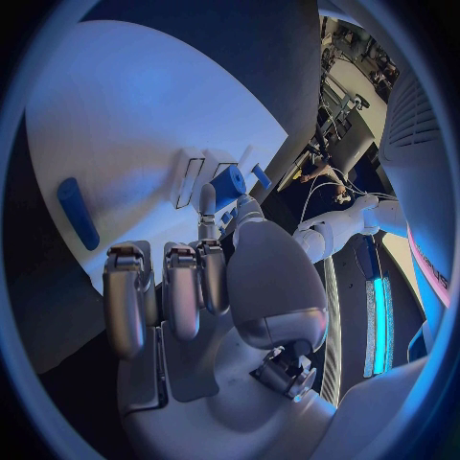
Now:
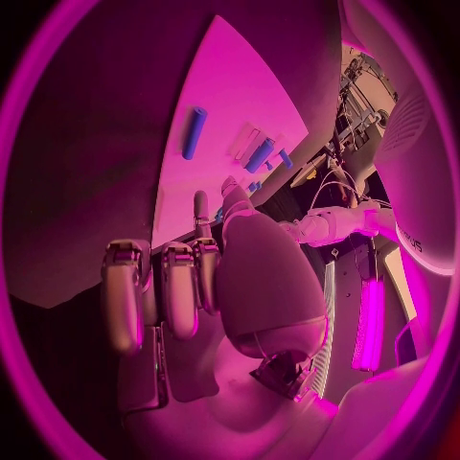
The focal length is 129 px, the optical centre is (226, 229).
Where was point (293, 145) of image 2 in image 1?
[271, 154]
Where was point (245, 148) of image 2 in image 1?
[191, 188]
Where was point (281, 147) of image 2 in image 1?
[253, 162]
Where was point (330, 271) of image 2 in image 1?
[328, 265]
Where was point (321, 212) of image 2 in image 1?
[314, 223]
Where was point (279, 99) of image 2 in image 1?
[230, 97]
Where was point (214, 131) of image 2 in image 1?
[127, 188]
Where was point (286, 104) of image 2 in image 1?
[246, 104]
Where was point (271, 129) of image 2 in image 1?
[232, 146]
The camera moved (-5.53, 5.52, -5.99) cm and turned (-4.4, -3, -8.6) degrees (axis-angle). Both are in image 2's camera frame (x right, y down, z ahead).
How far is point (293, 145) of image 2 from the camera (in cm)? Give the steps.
Match in image 1: (271, 154)
Lens distortion: too large to triangulate
Estimated depth ~ 32.2 cm
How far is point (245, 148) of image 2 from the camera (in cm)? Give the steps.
Match in image 1: (191, 188)
Lens distortion: too large to triangulate
Estimated depth ~ 19.3 cm
